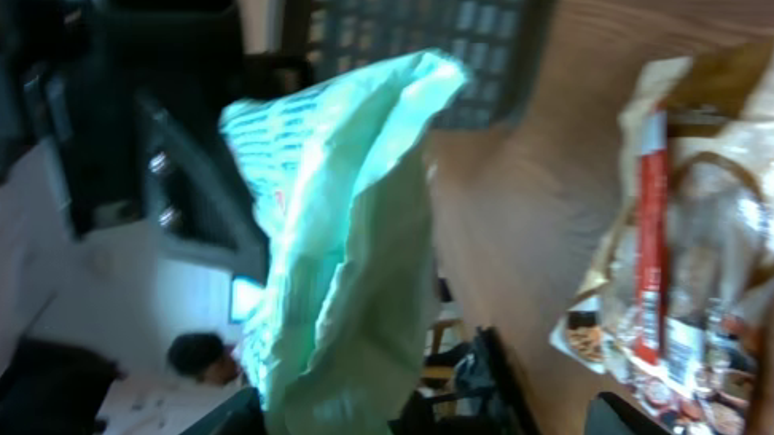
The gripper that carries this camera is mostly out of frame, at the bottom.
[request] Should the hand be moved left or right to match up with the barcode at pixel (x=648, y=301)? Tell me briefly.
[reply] The barcode at pixel (x=648, y=301)? right.
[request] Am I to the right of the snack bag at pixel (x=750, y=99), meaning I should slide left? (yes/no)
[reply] No.
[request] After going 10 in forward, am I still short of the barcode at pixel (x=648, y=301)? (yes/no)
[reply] No.
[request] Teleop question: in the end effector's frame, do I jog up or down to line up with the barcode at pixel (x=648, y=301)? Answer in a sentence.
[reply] Move the gripper down.
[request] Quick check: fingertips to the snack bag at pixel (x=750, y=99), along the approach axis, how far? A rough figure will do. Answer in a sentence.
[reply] I'd say 8 in.
